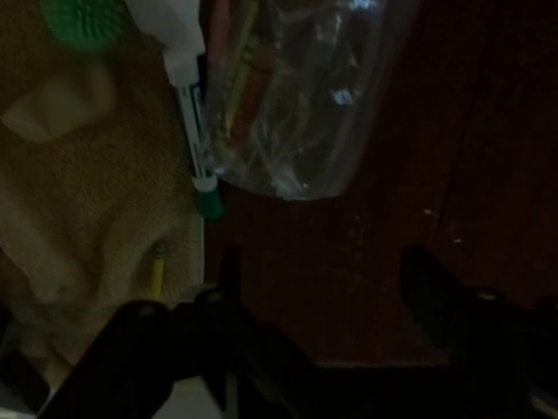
**Question:** In this picture, how far from the camera is the tabletop at <482, 146>? No need to be exact.
**Answer:** ~28 cm

**Question:** The beige cloth at <104, 180> vs pixel <349, 287>, which is nearer the lens?
**Answer:** The beige cloth at <104, 180>

**Question:** Checking: how far is pixel <379, 91> from my camera right now? No need to be exact.
**Answer:** ~25 cm

**Question:** what depth is pixel <158, 272> at
No need to be exact.
**Answer:** ~33 cm

**Question:** Pixel <146, 162> nearer to the lens than pixel <109, 84>?
**Answer:** Nope

**Question:** depth check: pixel <507, 285> vs pixel <335, 61>, which is farther
**Answer:** Pixel <507, 285>

